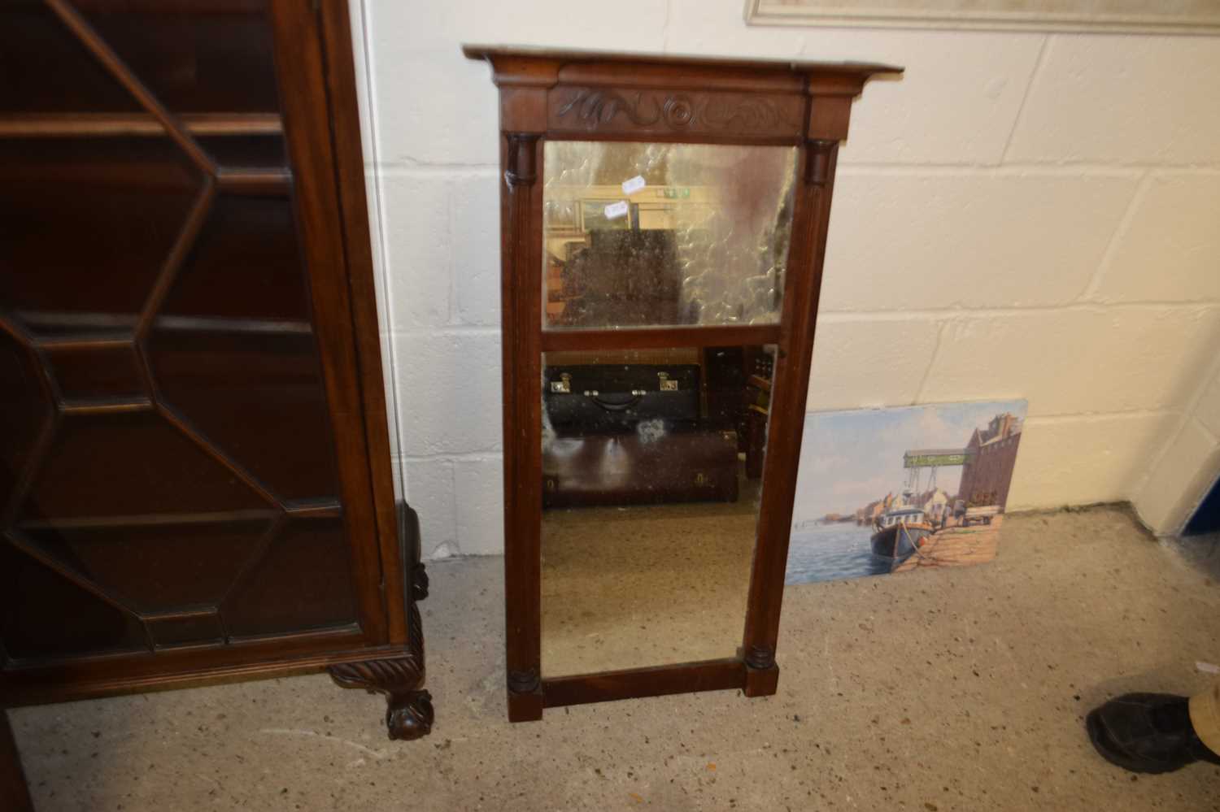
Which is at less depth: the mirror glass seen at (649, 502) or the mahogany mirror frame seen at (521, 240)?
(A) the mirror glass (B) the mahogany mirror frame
B

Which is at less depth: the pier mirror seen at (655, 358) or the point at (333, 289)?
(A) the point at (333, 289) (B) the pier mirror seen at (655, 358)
A

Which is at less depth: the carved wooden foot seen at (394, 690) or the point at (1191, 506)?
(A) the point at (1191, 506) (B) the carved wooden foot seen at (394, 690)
B

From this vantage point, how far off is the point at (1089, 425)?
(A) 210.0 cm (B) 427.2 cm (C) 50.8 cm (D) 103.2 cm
A

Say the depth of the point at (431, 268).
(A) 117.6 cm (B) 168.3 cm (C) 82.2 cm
B

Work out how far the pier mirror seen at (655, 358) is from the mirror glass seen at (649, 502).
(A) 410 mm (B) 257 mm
B

